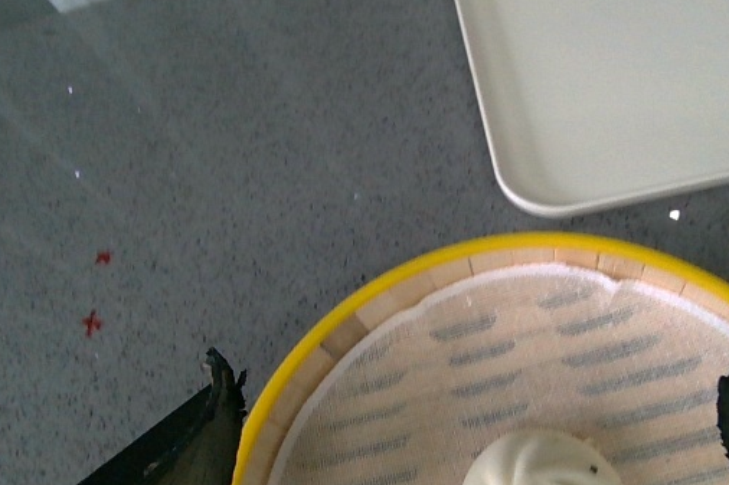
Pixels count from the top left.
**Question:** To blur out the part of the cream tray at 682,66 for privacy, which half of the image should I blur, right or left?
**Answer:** right

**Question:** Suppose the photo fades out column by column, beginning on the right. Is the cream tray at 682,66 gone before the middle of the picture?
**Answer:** yes

